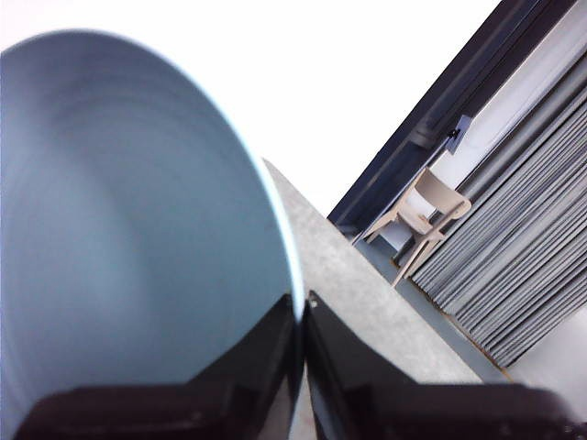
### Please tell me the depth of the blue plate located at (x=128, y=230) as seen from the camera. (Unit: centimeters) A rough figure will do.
Looks like 18 cm.

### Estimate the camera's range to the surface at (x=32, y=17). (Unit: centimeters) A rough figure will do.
Somewhere near 52 cm.

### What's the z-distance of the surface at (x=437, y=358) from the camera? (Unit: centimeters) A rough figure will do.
Roughly 79 cm.

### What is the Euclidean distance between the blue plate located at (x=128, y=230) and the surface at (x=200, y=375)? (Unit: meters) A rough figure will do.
Roughly 0.11 m.

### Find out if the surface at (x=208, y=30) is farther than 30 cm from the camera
yes

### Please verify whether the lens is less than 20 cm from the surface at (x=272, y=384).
yes

